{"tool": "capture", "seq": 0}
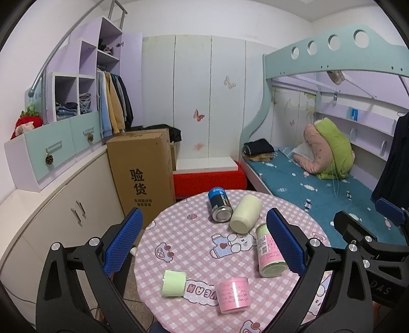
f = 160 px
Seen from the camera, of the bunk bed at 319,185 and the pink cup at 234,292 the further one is the bunk bed.
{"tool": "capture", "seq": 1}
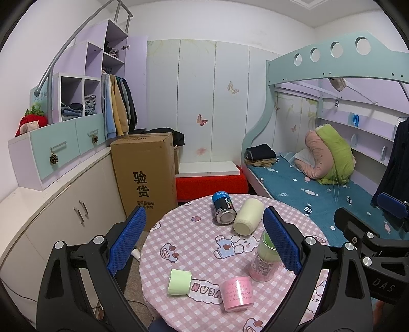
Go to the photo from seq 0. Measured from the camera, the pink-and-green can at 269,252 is 27.6cm away.
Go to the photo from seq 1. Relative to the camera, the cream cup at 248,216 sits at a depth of 41.1cm.
